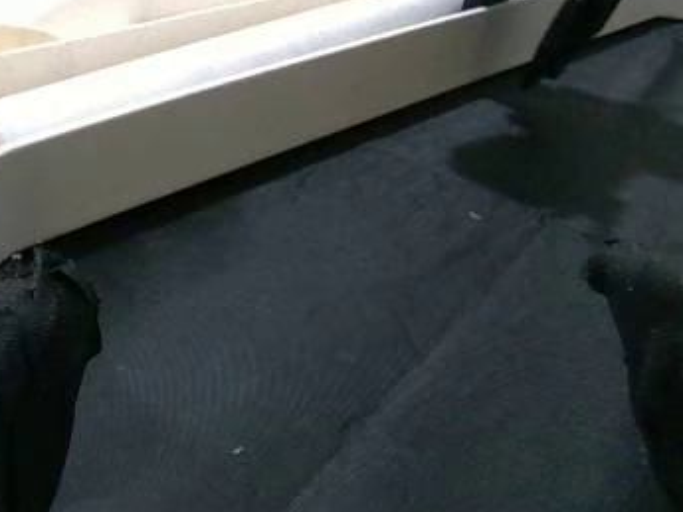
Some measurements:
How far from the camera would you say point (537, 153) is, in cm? 30.8 cm.
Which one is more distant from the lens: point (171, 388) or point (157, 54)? Point (157, 54).
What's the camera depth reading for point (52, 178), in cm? 20.5 cm.
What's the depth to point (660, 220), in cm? 28.5 cm.
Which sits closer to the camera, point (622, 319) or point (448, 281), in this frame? Point (622, 319).
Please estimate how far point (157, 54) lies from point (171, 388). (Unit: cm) 13.0 cm.
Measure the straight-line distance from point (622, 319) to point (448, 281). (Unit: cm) 13.8 cm.
